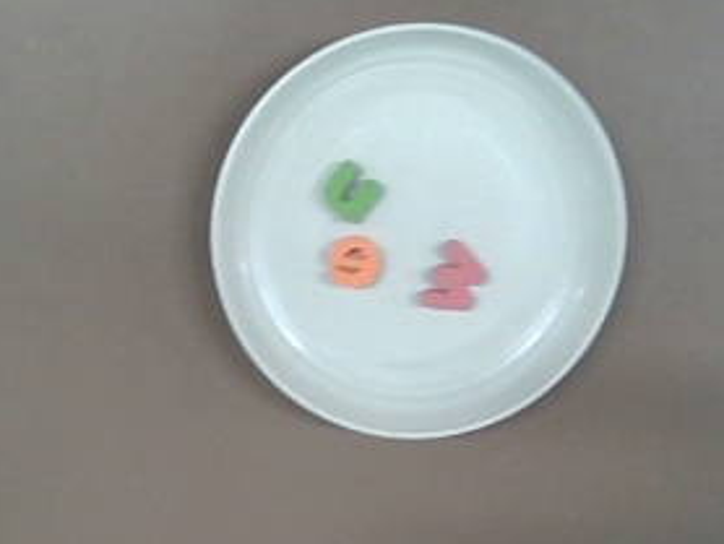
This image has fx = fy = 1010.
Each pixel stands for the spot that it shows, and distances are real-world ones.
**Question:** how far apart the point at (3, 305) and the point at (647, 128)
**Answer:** Somewhere around 0.334 m.

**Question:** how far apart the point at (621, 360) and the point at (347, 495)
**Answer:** Somewhere around 0.160 m.

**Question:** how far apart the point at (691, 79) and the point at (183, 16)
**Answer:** Somewhere around 0.246 m.

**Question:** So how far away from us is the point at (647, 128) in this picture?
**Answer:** The point at (647, 128) sits about 0.512 m away.

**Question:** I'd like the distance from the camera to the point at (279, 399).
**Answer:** Estimated at 0.526 m.

